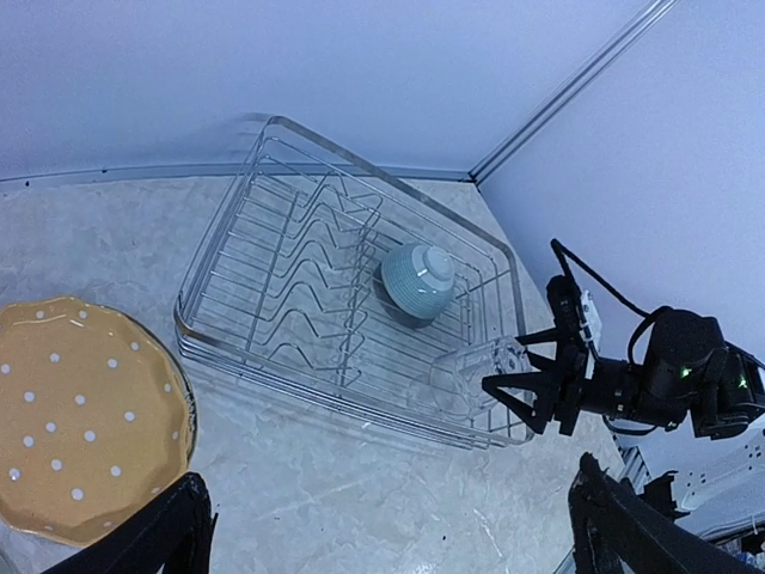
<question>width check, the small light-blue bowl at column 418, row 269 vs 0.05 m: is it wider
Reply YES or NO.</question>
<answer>YES</answer>
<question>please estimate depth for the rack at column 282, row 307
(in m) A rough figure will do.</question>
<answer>About 0.48 m.</answer>
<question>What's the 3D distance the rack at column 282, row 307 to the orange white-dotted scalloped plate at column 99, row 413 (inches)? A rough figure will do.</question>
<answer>Around 10 in.</answer>
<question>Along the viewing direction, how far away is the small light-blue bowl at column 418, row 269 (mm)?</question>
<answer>535 mm or so.</answer>
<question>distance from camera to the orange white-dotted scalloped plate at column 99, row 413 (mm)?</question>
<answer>Roughly 261 mm from the viewpoint.</answer>
